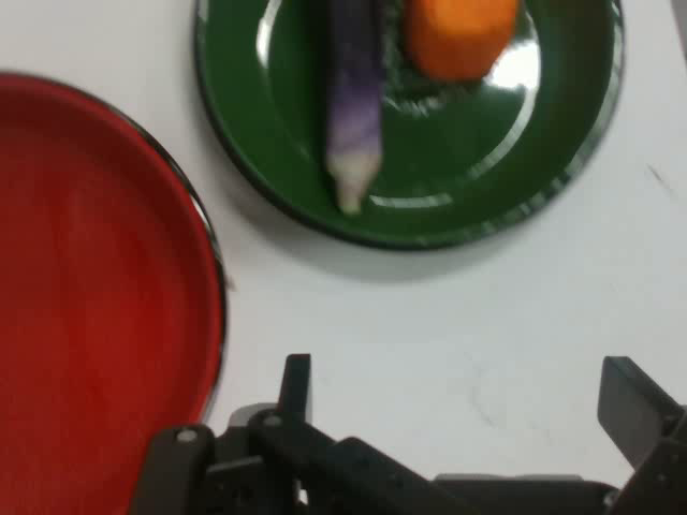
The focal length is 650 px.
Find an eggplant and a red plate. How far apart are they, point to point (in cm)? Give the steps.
Eggplant: pixel (354, 109), depth: about 33.4 cm
Red plate: pixel (113, 289), depth: about 35.0 cm
Offset across the image: about 15.9 cm
Depth offset = 35.0 - 33.4 = 1.6 cm
Straight-line distance = sqrt(offset across the image^2 + depth offset^2) = sqrt(15.9^2 + 1.6^2) = 16.0 cm
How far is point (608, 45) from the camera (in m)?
0.345
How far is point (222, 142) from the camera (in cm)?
33.1
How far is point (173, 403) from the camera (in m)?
0.339
